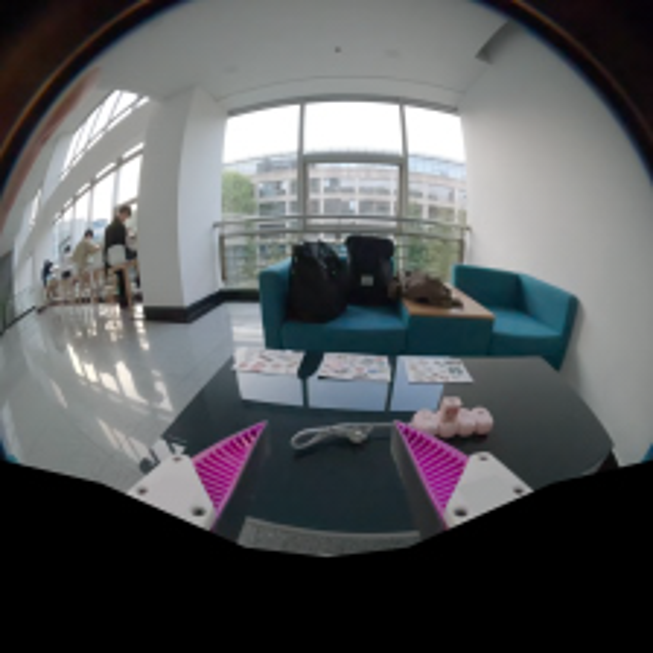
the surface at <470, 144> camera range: 2143 mm
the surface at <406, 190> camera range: 2847 mm
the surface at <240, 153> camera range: 2922 mm
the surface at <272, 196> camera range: 3134 mm
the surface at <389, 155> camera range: 2732 mm
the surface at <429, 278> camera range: 1174 mm
